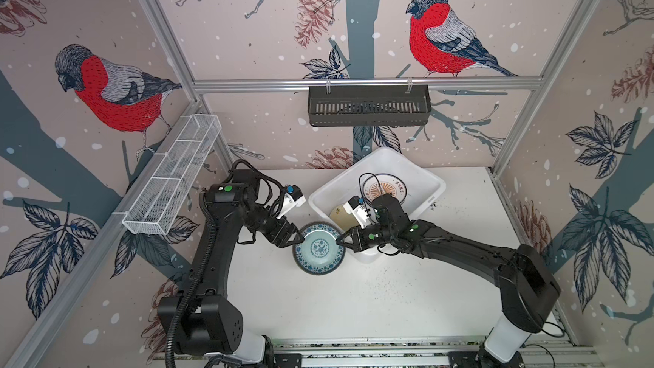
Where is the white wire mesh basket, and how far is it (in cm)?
(160, 199), 73.9 cm
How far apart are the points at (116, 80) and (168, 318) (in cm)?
61.9
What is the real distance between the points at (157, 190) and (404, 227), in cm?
67.4
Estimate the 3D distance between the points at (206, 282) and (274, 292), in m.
0.536
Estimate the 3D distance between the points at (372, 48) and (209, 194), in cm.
68.2
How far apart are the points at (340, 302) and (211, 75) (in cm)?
87.9
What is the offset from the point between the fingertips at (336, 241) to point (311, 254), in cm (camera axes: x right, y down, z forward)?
-7.1, 3.5, -1.1
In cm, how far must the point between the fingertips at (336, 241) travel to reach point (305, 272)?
12.2
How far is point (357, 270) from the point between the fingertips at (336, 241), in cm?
19.2
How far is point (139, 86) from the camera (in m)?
0.748
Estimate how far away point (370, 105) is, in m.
1.063
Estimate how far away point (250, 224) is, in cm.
63.8
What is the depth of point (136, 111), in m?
0.740
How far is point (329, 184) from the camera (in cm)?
99.5
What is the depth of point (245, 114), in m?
1.084
